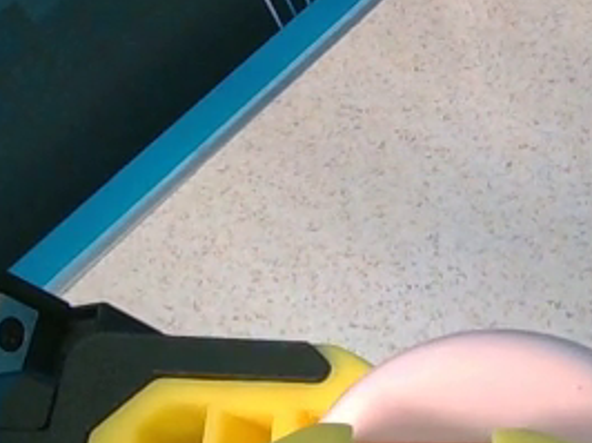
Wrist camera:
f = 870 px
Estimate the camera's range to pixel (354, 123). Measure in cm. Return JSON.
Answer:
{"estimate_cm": 68.7}
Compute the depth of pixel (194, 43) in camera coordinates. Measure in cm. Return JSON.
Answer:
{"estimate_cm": 76.1}
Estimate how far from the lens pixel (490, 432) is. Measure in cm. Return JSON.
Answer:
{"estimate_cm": 9.5}
